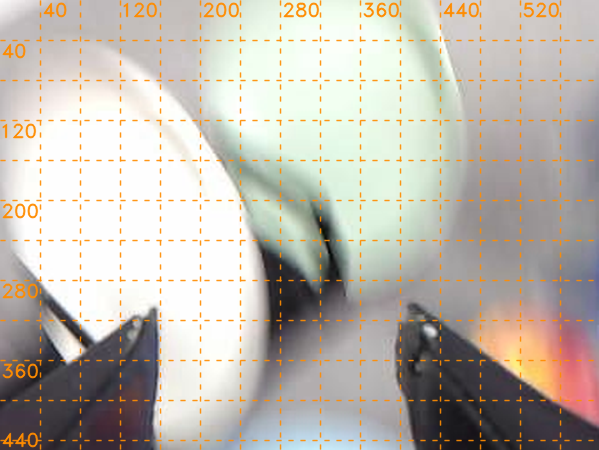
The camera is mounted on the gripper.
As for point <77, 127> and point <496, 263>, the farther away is point <496, 263>.
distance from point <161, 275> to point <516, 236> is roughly 25.2 cm
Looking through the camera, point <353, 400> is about 49.6 cm away.
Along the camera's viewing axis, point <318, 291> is 51.6 cm out.
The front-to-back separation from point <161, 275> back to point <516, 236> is 10.5 cm.
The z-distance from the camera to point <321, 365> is 51.3 cm.
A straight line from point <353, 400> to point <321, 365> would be 3.1 cm long.
